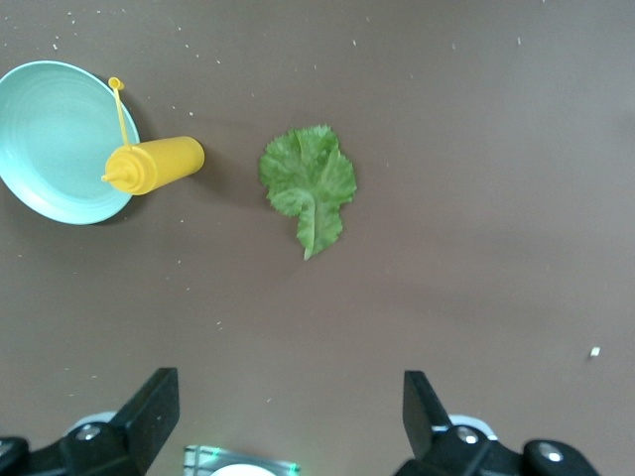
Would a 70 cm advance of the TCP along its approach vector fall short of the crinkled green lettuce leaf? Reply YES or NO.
NO
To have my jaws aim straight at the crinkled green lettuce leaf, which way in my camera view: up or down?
The gripper should go up.
